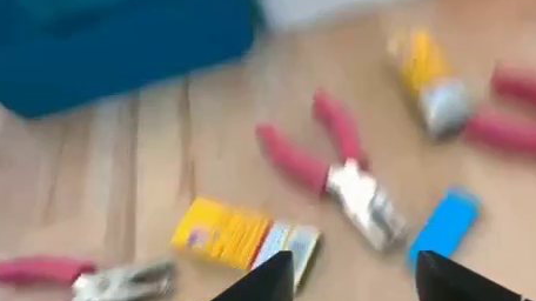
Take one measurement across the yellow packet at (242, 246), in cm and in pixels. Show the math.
Actual size ≈ 3.9 cm
Edge pixels: (236, 268), (254, 212)
Size in pixels = sqrt((254 - 236)^2 + (268 - 212)^2) = 59 px
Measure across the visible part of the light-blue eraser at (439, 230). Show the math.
Actual size ≈ 2.2 cm
Edge pixels: (426, 222), (459, 243)
Size in pixels = sqrt((459 - 426)^2 + (243 - 222)^2) = 39 px
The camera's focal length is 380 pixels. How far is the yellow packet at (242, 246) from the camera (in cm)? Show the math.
Distance from the camera = focal length * actual size / size in pixels = 380 * 3.9 / 59 = 25.1 cm
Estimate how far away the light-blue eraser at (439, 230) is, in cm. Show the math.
Distance from the camera = focal length * actual size / size in pixels = 380 * 2.2 / 39 = 21.4 cm
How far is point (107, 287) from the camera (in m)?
0.24
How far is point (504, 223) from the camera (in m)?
0.23
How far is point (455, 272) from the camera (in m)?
0.09
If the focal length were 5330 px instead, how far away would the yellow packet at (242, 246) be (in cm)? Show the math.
Distance from the camera = focal length * actual size / size in pixels = 5330 * 3.9 / 59 = 352.3 cm
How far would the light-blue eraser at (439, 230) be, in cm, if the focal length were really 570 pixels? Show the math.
Distance from the camera = focal length * actual size / size in pixels = 570 * 2.2 / 39 = 32.2 cm
